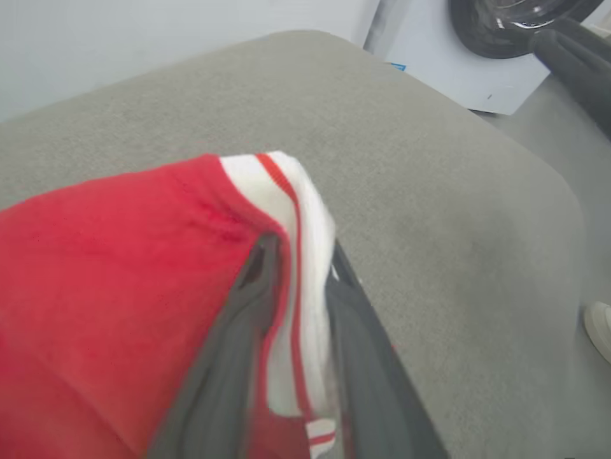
Input: Which is closer: point 16,132, point 367,111?
Output: Point 16,132.
Input: Report the point-to-point distance between point 368,23 and point 373,86.
Output: 70.5 cm.
Input: For this image, determine the depth of point 209,139.
Output: 28.0 cm.
Input: Guess how far point 368,23 is from the lens.
Output: 94.5 cm.
Input: How far is point 462,393 from where the picture was taken?
Output: 20.7 cm.
